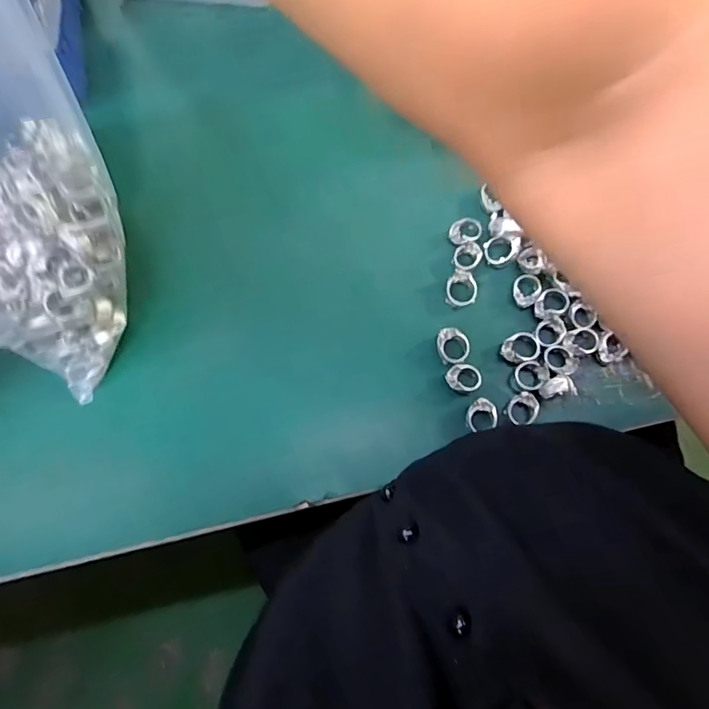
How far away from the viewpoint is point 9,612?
103.0cm

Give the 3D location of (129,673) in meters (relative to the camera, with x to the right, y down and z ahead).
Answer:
(-0.487, 0.690, 1.090)

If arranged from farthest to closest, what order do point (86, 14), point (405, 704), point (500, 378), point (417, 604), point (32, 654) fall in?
point (32, 654) > point (86, 14) > point (500, 378) > point (417, 604) > point (405, 704)

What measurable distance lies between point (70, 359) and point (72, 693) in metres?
1.005

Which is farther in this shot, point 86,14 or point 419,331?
point 86,14

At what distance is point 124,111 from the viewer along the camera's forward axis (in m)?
0.523

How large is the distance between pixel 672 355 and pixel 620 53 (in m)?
0.093

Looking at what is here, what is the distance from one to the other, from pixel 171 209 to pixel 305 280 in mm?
147

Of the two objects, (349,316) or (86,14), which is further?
(86,14)

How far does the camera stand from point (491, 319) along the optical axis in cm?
42.9

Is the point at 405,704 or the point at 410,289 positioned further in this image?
the point at 410,289

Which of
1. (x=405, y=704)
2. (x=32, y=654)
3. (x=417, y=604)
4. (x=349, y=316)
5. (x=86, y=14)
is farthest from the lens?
(x=32, y=654)

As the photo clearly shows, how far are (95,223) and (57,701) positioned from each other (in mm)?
1132

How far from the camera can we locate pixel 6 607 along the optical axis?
1029 millimetres

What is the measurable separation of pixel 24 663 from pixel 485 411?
1.160 meters

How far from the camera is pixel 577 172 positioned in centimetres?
16.1

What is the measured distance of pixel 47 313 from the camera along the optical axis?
385mm

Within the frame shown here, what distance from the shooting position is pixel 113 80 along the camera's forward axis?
530 millimetres

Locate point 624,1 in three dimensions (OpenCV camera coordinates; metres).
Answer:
(0.073, -0.096, 0.135)

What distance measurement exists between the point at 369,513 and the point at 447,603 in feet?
0.252

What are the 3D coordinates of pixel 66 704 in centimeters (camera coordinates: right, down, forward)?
(-59.5, 72.4, 104.3)

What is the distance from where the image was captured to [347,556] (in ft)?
0.869

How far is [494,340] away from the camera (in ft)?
1.405
